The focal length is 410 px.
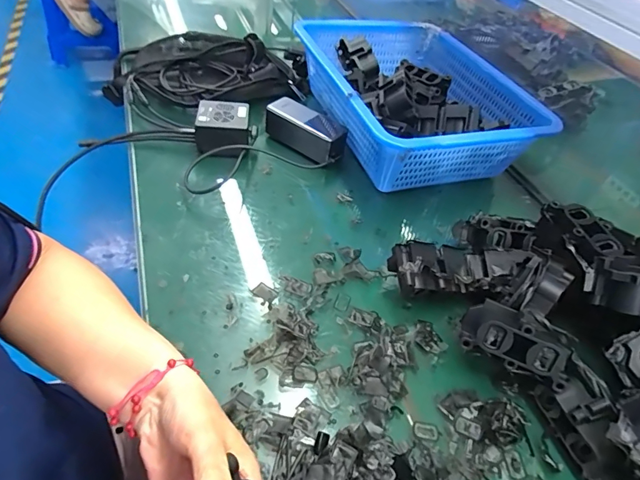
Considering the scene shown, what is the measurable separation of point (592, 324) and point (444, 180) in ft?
0.919

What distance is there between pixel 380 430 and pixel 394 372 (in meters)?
0.061

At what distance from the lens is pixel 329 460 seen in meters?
0.338

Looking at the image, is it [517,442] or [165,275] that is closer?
[517,442]

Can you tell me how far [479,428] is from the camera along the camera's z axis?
0.382m

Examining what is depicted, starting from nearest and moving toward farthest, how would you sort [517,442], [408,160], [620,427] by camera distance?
1. [620,427]
2. [517,442]
3. [408,160]

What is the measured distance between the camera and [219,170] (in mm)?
600

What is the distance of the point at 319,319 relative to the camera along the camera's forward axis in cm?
44.6

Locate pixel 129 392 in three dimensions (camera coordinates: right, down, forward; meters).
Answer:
(-0.137, 0.109, 0.292)

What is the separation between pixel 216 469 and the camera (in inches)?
8.91

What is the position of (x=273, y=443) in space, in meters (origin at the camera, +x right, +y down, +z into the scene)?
(-0.040, 0.176, 0.352)

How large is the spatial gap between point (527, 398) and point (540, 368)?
5.6cm

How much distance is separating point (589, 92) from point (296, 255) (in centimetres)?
69.7

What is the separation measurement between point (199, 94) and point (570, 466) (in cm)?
73.2

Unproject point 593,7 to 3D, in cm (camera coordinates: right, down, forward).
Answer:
(27.1, -23.0, 40.4)

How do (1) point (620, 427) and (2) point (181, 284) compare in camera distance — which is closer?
(1) point (620, 427)

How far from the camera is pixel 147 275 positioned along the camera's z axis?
0.461 m

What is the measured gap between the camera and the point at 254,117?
676mm

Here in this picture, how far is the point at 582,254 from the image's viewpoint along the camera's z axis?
1.462ft

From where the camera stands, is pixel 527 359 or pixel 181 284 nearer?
pixel 527 359

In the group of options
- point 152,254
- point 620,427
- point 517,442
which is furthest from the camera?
point 152,254

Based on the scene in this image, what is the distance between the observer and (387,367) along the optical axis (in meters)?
0.416

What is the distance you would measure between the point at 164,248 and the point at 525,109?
22.77 inches
